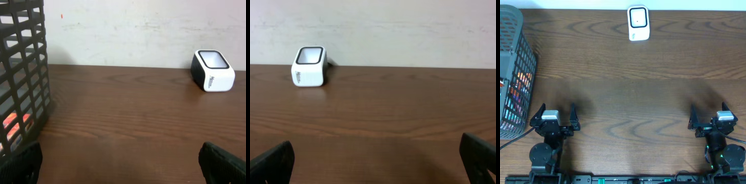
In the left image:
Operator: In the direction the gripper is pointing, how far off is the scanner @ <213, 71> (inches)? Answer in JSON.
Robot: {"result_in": 14.0}
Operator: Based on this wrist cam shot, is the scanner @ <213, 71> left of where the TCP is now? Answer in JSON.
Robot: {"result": false}
